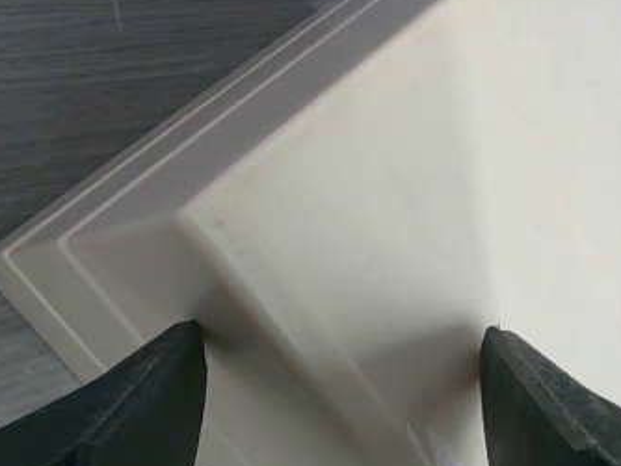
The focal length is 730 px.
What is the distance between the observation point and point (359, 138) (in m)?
0.131

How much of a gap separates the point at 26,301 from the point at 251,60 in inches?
6.73

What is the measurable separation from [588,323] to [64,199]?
0.244 metres

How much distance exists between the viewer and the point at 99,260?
166mm

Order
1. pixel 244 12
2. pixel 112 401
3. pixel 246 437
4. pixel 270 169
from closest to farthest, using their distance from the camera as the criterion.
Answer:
pixel 112 401 → pixel 270 169 → pixel 246 437 → pixel 244 12

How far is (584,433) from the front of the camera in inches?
3.44

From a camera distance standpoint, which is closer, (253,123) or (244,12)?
(253,123)

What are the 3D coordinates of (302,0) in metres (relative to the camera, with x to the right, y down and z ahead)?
(-0.004, -0.129, 0.411)

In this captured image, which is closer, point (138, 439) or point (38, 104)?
point (138, 439)

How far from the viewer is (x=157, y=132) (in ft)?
1.143

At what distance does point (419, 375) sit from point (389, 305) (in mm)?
15

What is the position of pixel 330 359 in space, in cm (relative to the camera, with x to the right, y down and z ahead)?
(0.4, 2.2, 12.7)

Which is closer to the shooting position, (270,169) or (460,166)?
(270,169)

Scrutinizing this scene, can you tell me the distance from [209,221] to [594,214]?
95mm

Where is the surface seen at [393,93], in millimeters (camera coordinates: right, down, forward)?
(15, -26, 136)

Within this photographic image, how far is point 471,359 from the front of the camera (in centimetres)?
14.4

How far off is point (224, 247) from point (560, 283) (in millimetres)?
81

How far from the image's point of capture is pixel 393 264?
134 mm

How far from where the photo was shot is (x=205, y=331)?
14.7 centimetres

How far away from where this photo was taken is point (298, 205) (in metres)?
0.124

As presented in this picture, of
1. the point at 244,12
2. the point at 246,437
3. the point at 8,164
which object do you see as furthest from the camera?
the point at 244,12

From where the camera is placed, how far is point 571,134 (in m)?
0.162

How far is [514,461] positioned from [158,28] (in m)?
0.309
